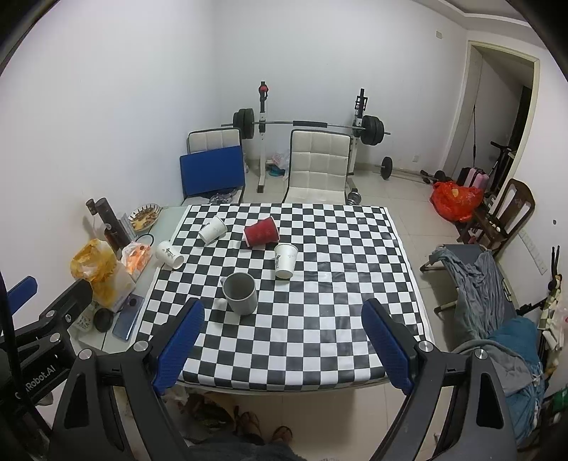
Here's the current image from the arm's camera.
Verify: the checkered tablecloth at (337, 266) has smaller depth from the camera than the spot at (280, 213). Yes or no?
yes

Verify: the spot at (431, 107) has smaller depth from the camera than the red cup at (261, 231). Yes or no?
no

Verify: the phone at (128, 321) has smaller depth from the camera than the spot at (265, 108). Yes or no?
yes

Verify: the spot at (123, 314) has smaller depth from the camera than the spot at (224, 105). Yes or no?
yes

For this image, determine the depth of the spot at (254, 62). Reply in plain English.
Roughly 1.66 m.

